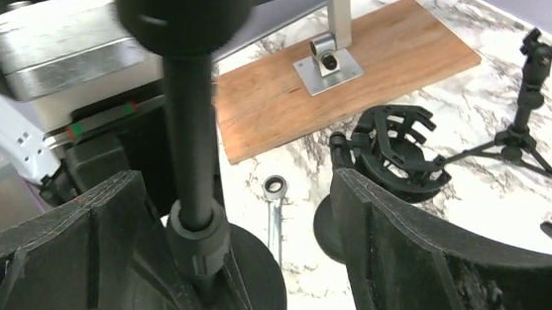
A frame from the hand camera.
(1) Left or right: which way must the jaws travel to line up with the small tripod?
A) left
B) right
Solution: B
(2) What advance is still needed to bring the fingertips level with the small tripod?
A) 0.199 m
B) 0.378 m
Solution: A
